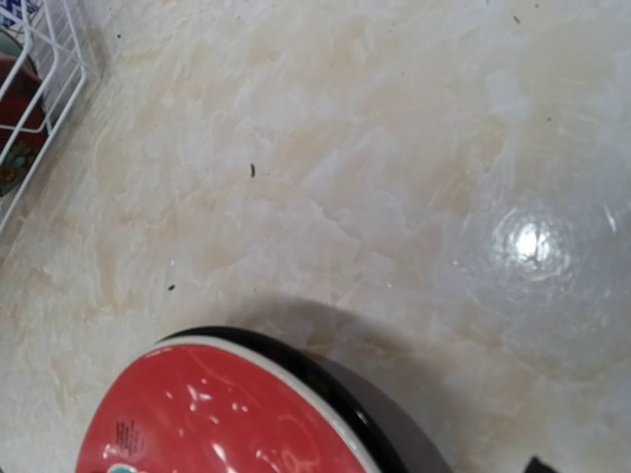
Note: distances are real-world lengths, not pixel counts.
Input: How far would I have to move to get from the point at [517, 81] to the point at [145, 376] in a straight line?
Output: 7.8 in
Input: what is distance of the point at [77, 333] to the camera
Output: 13.4 in
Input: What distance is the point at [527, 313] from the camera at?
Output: 6.3 in
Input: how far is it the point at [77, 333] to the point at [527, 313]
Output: 12.0 in
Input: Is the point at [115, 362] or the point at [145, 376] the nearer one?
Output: the point at [145, 376]
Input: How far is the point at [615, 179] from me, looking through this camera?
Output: 6.0 in
